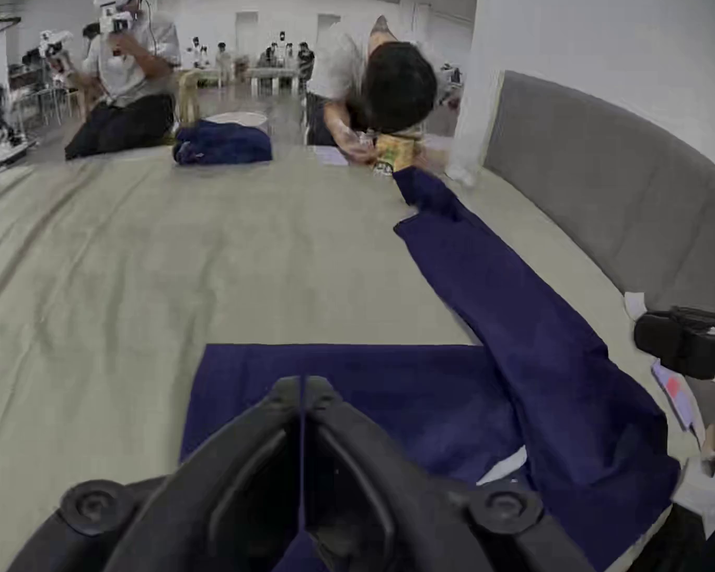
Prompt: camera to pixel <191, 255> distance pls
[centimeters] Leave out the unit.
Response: 38.3

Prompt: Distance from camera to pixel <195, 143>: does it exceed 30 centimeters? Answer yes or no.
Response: Yes.

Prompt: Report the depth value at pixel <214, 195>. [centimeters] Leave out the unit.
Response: 52.3

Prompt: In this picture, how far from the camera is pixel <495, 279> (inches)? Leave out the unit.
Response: 17.6

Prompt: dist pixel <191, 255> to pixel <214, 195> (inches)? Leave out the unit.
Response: 7.9

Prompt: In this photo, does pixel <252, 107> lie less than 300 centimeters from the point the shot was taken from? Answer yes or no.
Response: No.

